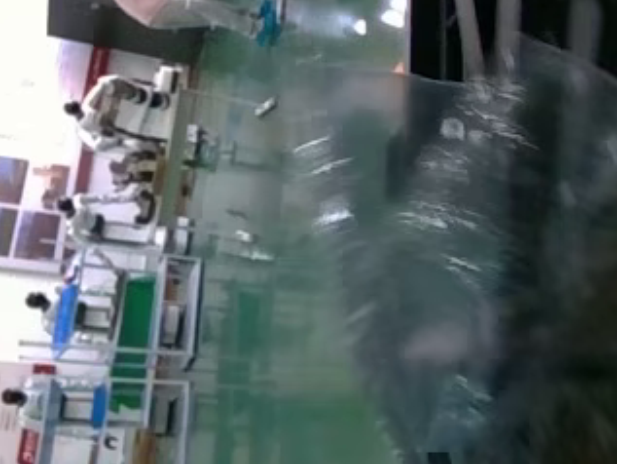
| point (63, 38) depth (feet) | 26 |
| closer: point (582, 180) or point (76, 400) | point (582, 180) |
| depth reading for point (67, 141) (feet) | 25 |
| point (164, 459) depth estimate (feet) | 20 |
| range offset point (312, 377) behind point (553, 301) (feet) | 11 |
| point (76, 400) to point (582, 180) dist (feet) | 19 |
